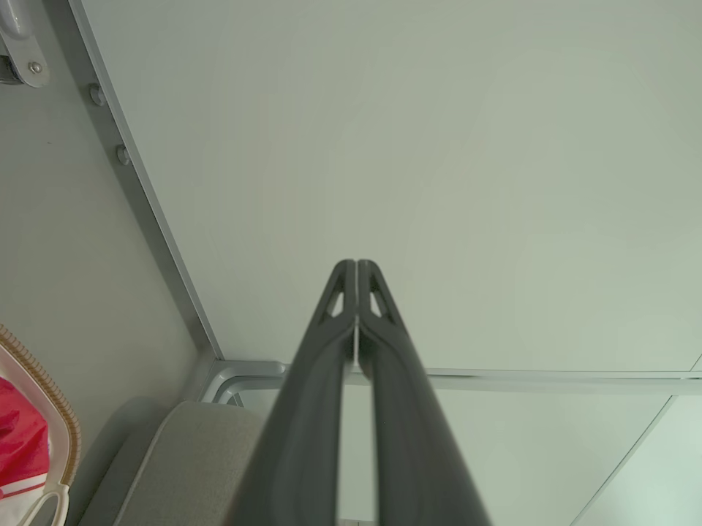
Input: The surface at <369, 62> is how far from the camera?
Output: 48.3cm
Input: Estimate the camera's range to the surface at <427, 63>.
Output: 47.3cm
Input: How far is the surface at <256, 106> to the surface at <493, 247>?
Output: 46.4cm
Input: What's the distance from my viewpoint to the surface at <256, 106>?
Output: 53.2cm
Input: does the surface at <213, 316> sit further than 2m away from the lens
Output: No
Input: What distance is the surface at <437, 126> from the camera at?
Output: 52.2cm
